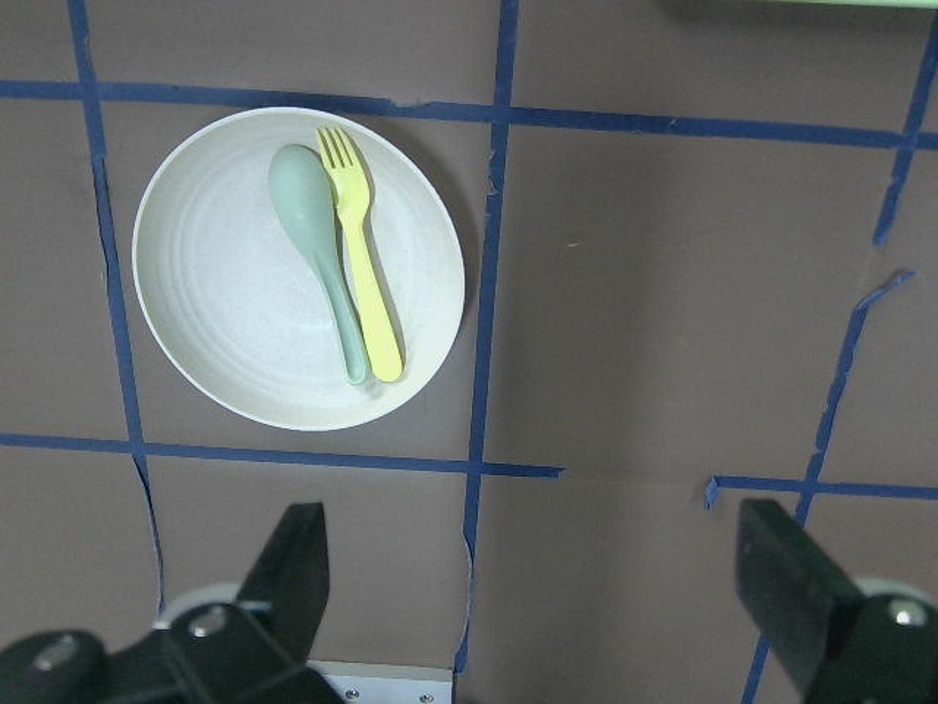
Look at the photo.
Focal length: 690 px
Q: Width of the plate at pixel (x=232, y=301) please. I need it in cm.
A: 19.5 centimetres
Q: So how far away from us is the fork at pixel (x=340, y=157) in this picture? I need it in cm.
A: 39.9 centimetres
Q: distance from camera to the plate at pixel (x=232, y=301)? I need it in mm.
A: 439 millimetres
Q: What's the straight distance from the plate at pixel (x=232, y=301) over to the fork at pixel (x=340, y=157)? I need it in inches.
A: 4.7 inches
